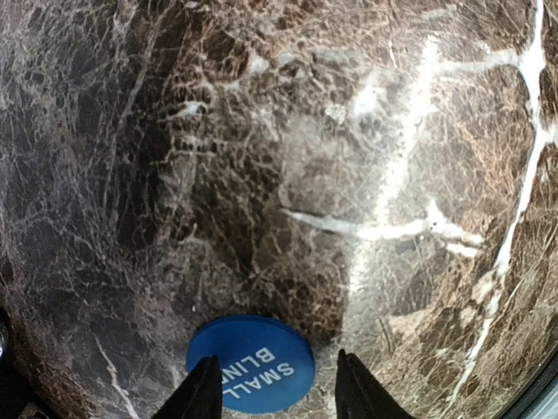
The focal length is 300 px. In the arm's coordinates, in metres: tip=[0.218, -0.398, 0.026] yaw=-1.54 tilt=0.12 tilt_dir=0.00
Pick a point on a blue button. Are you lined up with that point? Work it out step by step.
Blue button: pixel (266, 360)
Where the gripper would land: (278, 359)
Gap right in the image ≈ -0.005 m
Gap up in the image ≈ -0.001 m
Image right, in the arm's axes = (cos(yaw), sin(yaw)) = (cos(-1.54), sin(-1.54)) = (0.031, -1.000)
Image up, in the arm's axes = (-sin(yaw), cos(yaw)) = (1.000, 0.031)
Move = gap right × image right + gap up × image up = -0.005 × (0.031, -1.000) + (-0.001) × (1.000, 0.031) = (-0.001, 0.005) m
New position = tip + move = (0.218, -0.398) + (-0.001, 0.005) = (0.217, -0.393) m
Distance to move = √((-0.001)² + 0.005²) = 0.005 m
Lined up (within 0.02 m)? 0.005 < 0.02, so yes
